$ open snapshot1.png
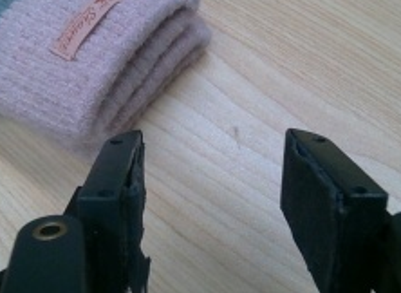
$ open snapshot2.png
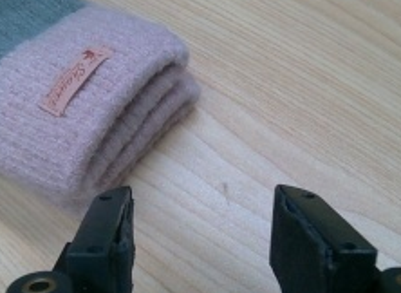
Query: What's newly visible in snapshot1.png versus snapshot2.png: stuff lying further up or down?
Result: Down.
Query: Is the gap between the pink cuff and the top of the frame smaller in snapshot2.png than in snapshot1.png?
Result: No.
